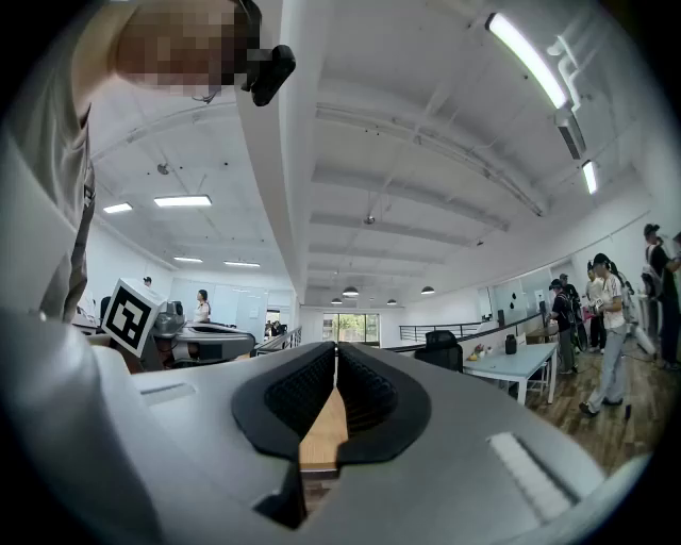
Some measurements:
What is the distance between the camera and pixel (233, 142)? 1.86 metres from the camera.
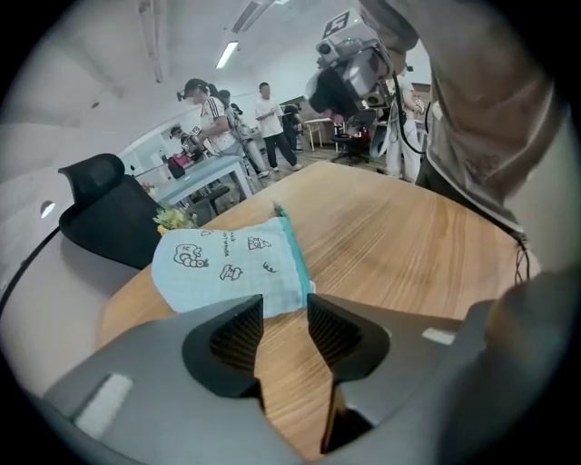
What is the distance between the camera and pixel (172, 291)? 0.12 metres from the camera.
